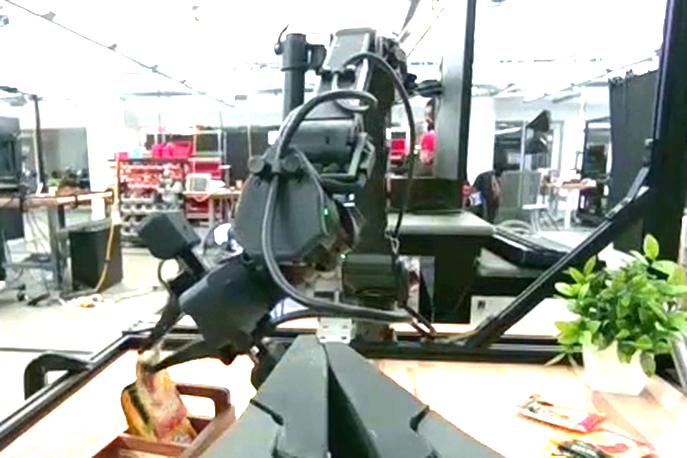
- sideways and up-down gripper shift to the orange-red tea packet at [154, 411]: Left: 126mm / down: 231mm
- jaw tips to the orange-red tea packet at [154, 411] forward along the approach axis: 316mm
